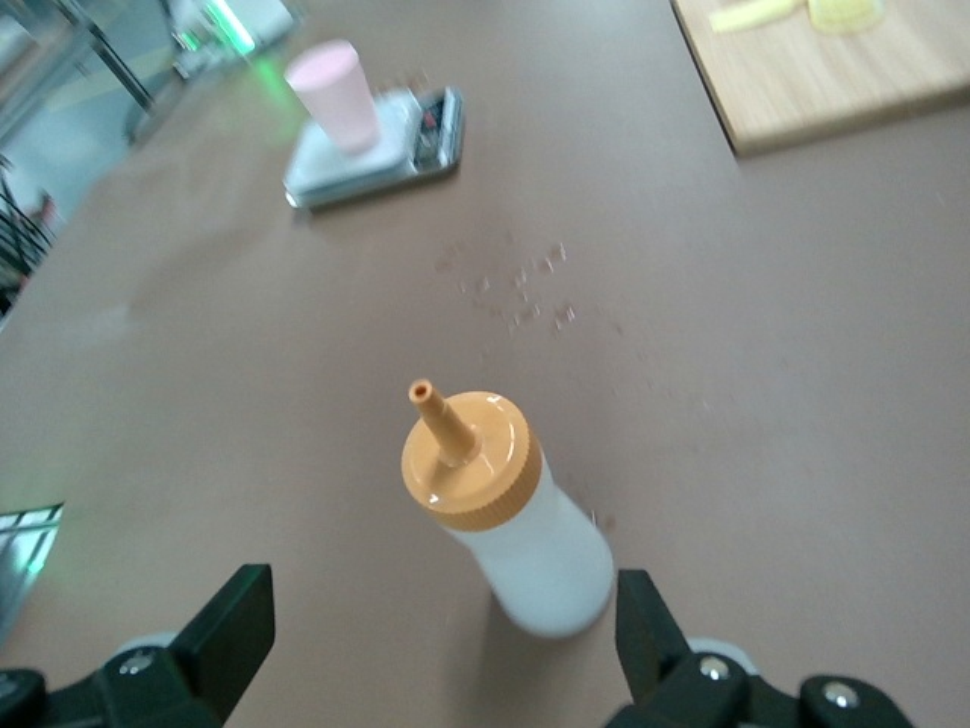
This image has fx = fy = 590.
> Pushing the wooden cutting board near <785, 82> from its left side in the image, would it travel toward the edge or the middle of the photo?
the edge
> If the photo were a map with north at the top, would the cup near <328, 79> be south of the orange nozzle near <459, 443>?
no
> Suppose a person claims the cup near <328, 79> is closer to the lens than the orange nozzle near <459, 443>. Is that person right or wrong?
wrong
